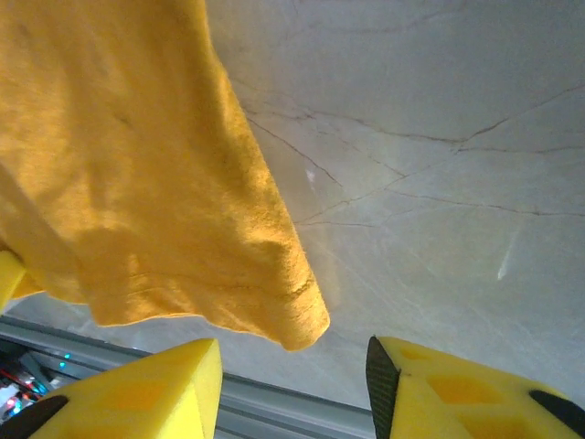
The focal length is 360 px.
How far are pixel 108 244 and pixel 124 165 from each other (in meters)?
0.045

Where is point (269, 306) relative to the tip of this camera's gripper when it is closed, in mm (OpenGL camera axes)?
(-8, 6, -28)

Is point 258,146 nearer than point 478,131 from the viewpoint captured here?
No

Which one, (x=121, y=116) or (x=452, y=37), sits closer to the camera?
(x=452, y=37)

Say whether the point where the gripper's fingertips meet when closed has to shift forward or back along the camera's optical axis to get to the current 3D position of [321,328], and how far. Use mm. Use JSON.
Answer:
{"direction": "forward", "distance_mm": 27}

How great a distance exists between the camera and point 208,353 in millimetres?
81

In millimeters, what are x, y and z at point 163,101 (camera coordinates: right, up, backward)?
(-35, 34, -100)

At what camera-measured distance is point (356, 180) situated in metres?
0.090

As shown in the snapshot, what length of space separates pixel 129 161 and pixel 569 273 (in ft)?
0.424

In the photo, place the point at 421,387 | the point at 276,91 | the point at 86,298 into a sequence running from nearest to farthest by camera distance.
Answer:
the point at 421,387 < the point at 276,91 < the point at 86,298

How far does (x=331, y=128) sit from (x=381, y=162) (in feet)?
0.047

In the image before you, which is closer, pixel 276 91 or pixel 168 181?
pixel 276 91

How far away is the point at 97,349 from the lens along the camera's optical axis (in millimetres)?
260

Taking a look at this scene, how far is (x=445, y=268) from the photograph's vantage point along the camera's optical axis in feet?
0.308

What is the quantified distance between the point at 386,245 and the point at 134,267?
107 mm

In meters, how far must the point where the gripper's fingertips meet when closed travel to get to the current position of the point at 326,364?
0.055

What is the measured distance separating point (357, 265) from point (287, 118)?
0.047m

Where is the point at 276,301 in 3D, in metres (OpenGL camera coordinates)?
(-0.004, -0.026, -0.116)

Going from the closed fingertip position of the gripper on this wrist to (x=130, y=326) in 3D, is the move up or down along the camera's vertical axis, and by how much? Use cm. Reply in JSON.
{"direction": "down", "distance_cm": 2.6}

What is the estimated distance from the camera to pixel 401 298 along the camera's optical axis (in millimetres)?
106

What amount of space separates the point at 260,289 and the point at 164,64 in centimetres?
7.3

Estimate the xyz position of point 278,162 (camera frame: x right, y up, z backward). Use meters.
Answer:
(-0.003, 0.016, -0.097)

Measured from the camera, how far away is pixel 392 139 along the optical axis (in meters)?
0.081

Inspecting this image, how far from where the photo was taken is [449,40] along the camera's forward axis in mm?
66

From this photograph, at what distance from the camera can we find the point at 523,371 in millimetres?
102

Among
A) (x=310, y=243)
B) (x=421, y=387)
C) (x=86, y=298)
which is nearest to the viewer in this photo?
(x=421, y=387)

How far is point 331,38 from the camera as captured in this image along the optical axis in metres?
0.074
